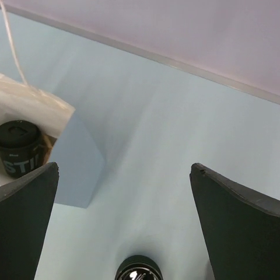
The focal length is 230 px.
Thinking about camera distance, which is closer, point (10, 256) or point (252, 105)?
point (10, 256)

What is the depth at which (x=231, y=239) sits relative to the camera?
0.313ft

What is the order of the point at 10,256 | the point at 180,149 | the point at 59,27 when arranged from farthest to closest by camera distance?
the point at 59,27, the point at 180,149, the point at 10,256

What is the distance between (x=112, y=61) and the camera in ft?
1.99

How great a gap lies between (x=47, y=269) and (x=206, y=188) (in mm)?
460

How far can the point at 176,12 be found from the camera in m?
0.49

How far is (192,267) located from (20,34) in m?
0.74

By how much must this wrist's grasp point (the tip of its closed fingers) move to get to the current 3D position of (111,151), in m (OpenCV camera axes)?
(-0.055, 0.010, 0.378)

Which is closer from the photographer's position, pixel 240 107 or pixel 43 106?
pixel 43 106

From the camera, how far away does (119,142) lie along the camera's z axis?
1.755ft

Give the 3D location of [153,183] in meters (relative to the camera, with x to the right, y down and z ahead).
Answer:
(0.030, 0.097, 0.504)

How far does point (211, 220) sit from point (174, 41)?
52.6 centimetres

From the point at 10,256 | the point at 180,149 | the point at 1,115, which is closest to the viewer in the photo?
the point at 10,256

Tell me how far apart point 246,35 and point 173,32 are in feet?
0.52

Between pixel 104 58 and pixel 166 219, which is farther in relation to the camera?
pixel 104 58

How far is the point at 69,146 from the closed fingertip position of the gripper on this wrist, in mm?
160

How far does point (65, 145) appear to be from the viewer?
27.7cm

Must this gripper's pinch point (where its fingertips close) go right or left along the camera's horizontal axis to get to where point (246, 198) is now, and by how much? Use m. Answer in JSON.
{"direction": "right", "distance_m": 0.051}

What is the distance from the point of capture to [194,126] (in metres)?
0.55

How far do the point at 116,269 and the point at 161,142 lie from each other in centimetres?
28.4

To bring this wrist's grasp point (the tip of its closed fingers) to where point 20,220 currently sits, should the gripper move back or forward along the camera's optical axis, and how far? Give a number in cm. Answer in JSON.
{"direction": "back", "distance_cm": 5.5}

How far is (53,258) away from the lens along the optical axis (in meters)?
0.45

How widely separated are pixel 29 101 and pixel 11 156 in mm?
131

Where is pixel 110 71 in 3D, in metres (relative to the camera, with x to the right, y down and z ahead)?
(-0.078, -0.180, 0.598)

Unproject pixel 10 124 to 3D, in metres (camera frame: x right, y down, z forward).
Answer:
(-0.255, -0.031, 0.431)

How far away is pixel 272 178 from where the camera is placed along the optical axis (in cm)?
50.9

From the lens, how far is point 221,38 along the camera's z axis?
0.50m
